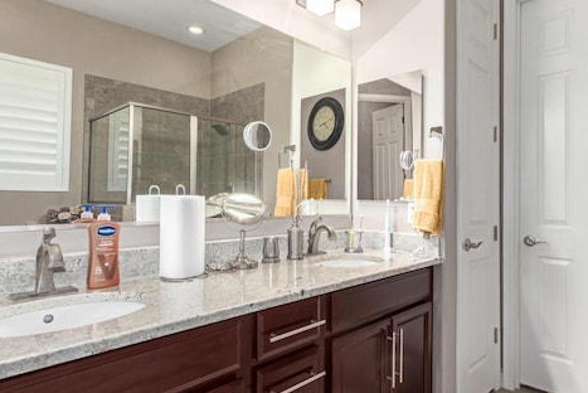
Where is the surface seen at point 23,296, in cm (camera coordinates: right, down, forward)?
(-72, 27, 111)

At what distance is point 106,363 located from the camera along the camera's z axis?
804 mm

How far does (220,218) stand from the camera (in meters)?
1.65

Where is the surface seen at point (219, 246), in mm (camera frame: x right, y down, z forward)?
(-297, 206, 1601)

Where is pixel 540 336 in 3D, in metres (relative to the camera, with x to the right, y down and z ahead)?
(1.49, 0.85, 2.12)

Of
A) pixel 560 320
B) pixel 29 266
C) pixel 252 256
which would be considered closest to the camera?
pixel 29 266

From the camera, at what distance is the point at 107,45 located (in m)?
1.38

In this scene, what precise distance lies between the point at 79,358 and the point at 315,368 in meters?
0.71

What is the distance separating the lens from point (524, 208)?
7.24ft

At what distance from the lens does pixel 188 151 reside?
1565 mm

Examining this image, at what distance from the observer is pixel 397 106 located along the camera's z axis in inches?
79.4

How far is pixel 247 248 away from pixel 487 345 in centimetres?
153

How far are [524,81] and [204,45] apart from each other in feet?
6.23

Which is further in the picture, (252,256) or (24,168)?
(252,256)

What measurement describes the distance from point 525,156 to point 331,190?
4.07ft

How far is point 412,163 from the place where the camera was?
1.95 meters

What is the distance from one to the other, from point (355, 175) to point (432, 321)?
0.92 metres

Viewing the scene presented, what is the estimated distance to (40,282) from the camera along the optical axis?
1149mm

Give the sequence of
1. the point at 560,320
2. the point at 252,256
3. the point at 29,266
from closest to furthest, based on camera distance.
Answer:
the point at 29,266, the point at 252,256, the point at 560,320

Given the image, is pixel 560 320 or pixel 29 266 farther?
pixel 560 320

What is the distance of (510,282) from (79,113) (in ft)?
7.72

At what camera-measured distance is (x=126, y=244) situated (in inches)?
55.3

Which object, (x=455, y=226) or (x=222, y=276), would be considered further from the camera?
(x=455, y=226)
